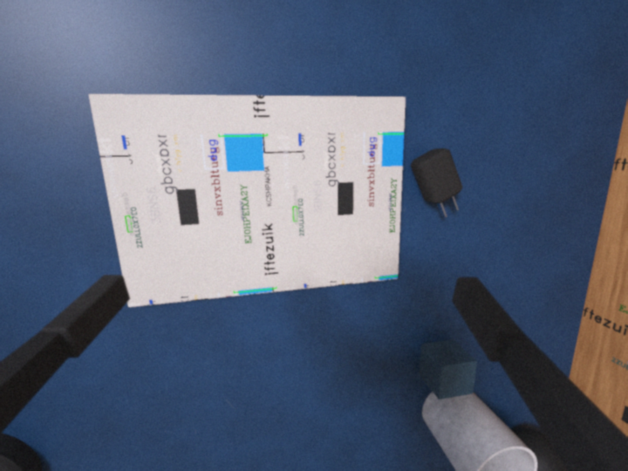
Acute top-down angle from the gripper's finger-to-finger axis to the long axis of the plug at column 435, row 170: 62 deg
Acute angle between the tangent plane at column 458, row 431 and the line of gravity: 1 deg
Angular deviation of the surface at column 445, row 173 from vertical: 90 deg
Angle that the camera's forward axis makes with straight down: 18 deg
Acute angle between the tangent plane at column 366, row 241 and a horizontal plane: 0 deg
